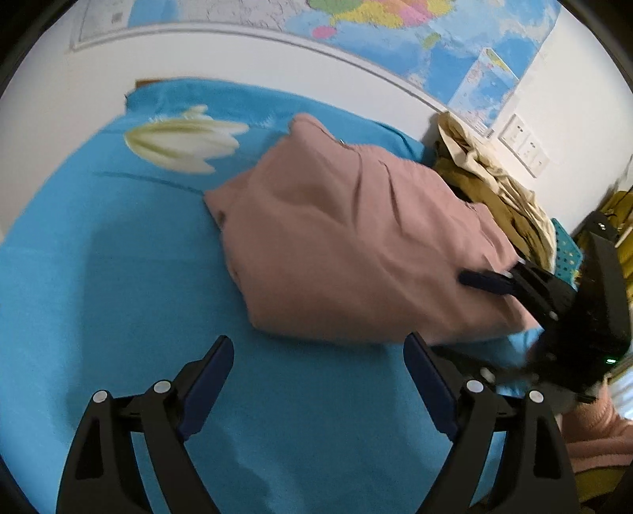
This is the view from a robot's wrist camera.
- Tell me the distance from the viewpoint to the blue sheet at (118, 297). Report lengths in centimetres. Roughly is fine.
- 10 centimetres
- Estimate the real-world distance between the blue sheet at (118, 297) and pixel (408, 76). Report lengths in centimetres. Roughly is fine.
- 51 centimetres
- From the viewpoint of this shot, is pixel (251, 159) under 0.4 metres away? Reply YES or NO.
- YES
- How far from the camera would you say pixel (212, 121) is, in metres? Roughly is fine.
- 0.27 metres
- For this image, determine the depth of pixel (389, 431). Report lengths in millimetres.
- 120 millimetres
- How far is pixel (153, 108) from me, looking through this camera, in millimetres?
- 273 millimetres
